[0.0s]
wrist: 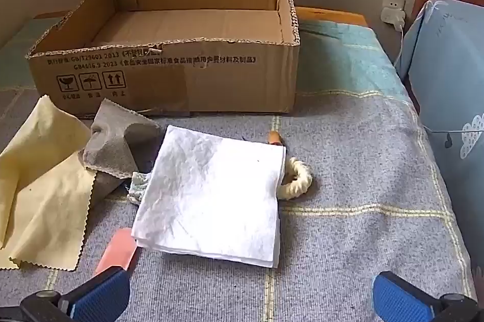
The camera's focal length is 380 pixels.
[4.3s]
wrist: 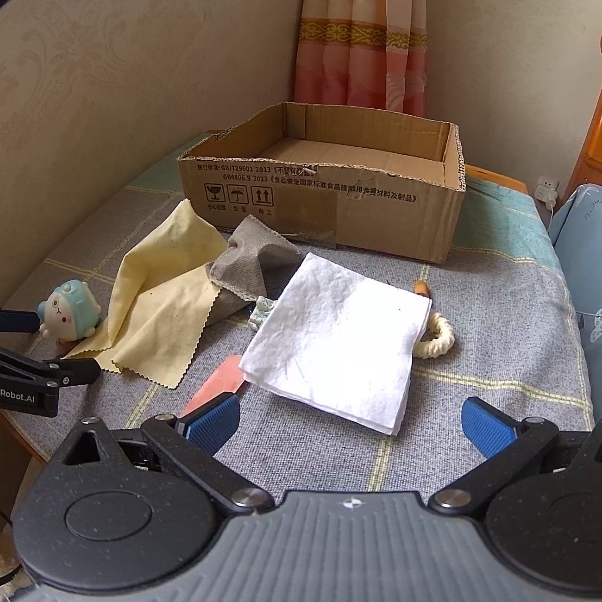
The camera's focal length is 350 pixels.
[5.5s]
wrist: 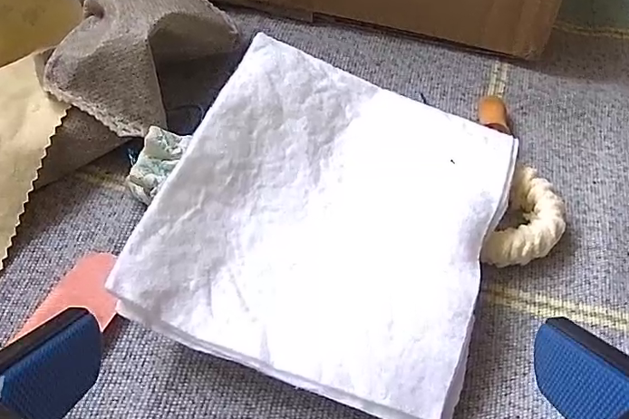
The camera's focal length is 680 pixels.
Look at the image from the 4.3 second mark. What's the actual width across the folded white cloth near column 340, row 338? about 0.091 meters
